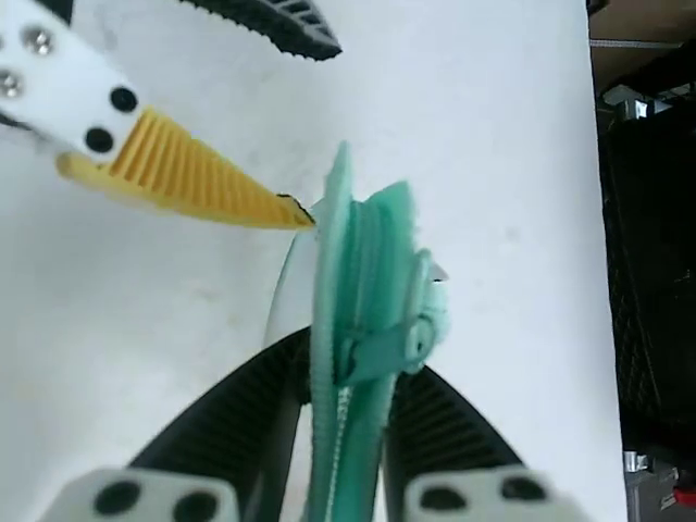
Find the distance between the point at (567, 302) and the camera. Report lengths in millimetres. 458 millimetres
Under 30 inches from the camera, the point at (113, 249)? yes
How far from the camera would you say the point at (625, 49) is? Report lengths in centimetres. 122.0 centimetres
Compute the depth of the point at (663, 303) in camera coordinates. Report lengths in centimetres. 59.4 centimetres
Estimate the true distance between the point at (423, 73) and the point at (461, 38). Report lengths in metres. 0.053 metres
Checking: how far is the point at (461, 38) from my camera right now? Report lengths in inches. 16.3 inches
